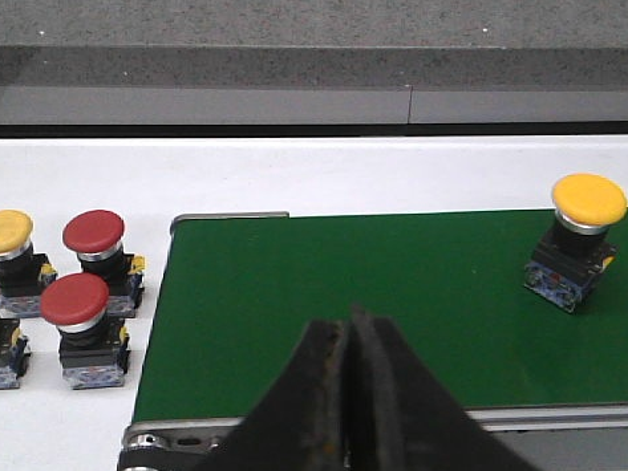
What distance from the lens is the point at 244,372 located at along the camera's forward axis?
1.165ft

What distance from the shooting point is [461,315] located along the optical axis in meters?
0.378

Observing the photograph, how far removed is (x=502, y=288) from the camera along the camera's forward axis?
0.392 meters

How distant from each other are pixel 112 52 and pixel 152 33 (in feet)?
0.124

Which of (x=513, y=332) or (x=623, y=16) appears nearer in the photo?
(x=513, y=332)

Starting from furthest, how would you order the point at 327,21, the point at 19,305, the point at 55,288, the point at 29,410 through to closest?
1. the point at 327,21
2. the point at 19,305
3. the point at 29,410
4. the point at 55,288

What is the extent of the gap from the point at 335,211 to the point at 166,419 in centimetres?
25.8

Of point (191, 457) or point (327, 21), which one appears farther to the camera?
point (327, 21)

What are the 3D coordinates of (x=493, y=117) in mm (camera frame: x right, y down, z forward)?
(172, -114, 616)

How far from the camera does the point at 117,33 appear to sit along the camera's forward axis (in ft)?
1.892

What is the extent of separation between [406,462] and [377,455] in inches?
0.65

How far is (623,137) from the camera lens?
24.08 inches

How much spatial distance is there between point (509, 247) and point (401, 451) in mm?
362

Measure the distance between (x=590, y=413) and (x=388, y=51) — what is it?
1.131 feet

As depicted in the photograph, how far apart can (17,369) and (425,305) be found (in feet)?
0.852

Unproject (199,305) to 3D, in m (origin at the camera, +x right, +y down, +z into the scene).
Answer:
(-0.067, 0.041, 0.389)

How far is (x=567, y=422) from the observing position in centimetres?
33.8

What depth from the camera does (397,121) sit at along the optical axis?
0.622 m

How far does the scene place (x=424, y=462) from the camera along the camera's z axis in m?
0.071

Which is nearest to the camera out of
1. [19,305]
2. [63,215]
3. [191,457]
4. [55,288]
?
[191,457]

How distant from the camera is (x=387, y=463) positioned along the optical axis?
75 mm

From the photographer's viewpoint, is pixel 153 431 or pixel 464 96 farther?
pixel 464 96

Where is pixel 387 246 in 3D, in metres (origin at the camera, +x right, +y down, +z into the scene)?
(0.048, 0.007, 0.422)
